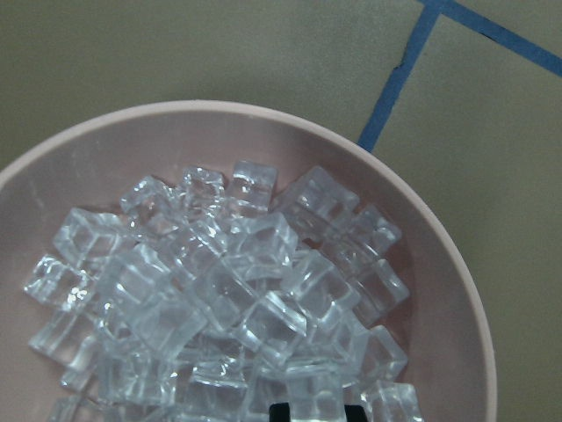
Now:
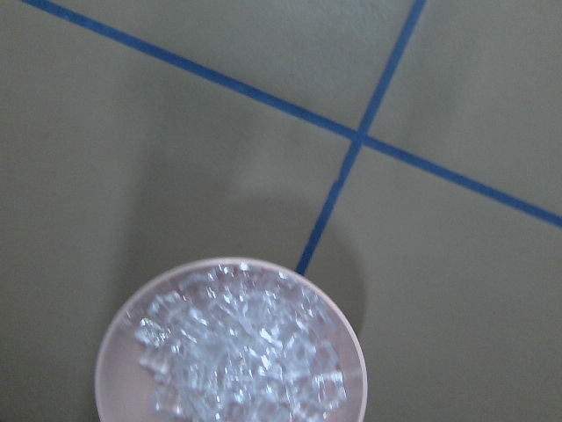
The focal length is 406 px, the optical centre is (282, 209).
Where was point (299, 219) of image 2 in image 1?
[337, 123]
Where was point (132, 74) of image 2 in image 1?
out of view
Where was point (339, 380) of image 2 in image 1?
[406, 394]
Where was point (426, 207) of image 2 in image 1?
[538, 120]
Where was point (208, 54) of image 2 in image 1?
out of view
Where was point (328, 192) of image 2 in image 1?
[386, 82]
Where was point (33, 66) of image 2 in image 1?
out of view
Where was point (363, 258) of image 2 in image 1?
[437, 195]
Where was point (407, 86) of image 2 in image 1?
out of view
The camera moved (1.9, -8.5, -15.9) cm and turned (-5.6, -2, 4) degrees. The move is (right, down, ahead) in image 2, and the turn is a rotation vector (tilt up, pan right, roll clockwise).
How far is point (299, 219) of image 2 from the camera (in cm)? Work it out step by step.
Same point in image 1: (337, 123)
Lens distortion: small
Without the rotation = (337, 123) rotated by (5.6, 2, -4) degrees = (345, 76)
Parallax in y = 76 − 219 = -143 px
Pixels from centre = 76 − 209 = -133 px
Depth = (focal length × move down − pixels from centre × move ahead) ÷ parallax = (406 × (-8.5) − (-133) × (-15.9)) ÷ (-143) = (-3451 − 2114.7) ÷ (-143) = -5565.7 ÷ (-143) = 38.9 cm
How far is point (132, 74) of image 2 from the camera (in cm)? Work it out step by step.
Same point in image 1: out of view, so can't triangulate
Estimated depth ≈ 37.5 cm
